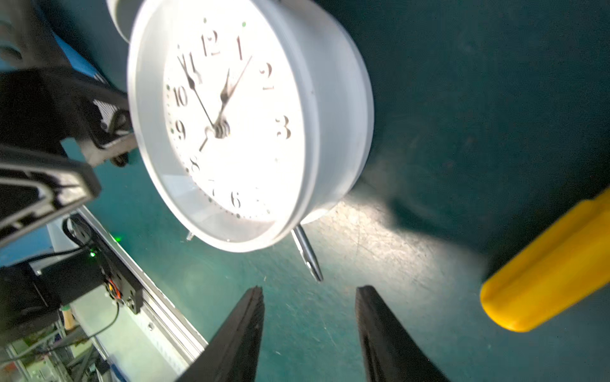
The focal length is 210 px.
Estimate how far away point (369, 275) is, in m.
0.131
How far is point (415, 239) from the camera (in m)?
0.113
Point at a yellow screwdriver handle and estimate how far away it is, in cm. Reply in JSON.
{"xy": [544, 274], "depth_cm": 8.2}
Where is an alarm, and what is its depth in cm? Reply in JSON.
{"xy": [237, 126], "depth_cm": 8.9}
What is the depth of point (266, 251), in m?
0.170
